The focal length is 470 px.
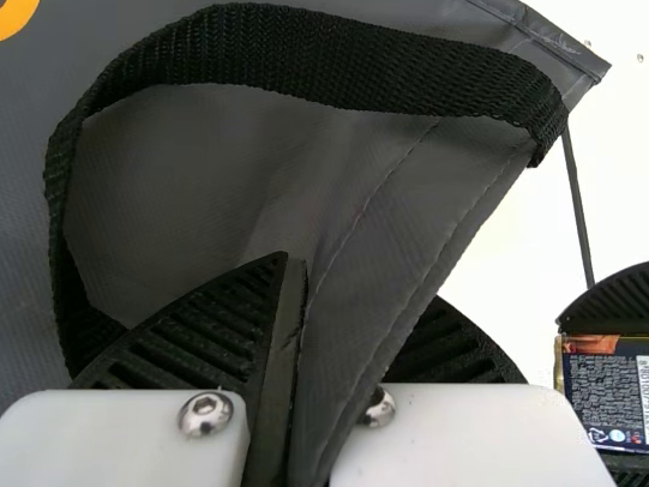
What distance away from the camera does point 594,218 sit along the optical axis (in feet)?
1.765

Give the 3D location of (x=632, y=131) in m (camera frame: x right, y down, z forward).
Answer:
(0.419, -0.152, 0.606)

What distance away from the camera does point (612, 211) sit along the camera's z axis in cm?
55.8

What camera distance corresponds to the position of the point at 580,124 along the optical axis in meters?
0.546

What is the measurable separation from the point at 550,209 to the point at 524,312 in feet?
0.402

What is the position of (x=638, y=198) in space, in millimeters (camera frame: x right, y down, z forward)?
(416, -59, 593)

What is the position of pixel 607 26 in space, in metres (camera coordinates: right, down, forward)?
(0.372, -0.284, 0.581)

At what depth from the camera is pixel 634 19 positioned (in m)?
0.567

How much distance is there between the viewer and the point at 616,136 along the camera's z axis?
58.4cm

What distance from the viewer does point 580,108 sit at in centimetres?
55.1

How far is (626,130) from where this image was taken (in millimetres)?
599

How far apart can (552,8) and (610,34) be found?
0.464 feet

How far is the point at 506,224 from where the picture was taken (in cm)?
46.1

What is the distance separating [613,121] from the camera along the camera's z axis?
58.5 centimetres
